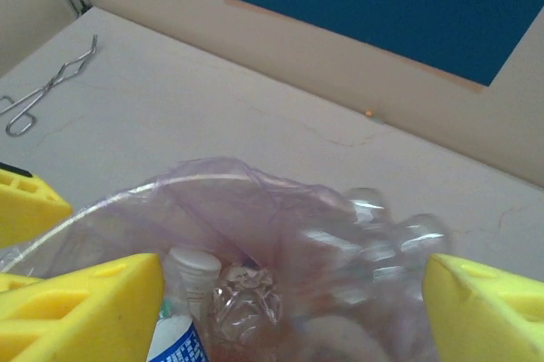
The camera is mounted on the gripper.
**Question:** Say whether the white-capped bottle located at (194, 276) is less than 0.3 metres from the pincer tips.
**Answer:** Yes.

